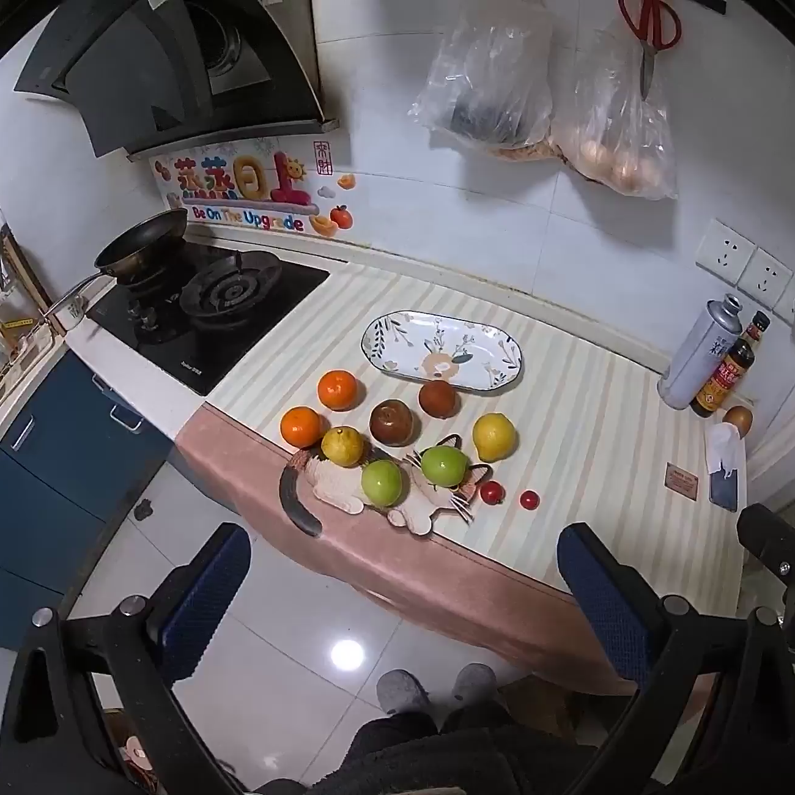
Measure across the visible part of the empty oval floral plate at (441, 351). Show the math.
Real span ≈ 28.5 cm
Edge pixels: (363, 334), (524, 369)
Span in pixels = sqrt((524 - 363)^2 + (369 - 334)^2) = 165 px
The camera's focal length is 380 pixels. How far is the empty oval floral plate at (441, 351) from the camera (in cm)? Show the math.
Distance from the camera = focal length * real span / span in pixels = 380 * 28.5 / 165 = 65.6 cm
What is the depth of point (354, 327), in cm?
69.9
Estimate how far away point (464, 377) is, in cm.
61.1
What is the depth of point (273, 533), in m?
0.587
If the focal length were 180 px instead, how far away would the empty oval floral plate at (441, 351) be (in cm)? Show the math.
Distance from the camera = focal length * real span / span in pixels = 180 * 28.5 / 165 = 31.1 cm
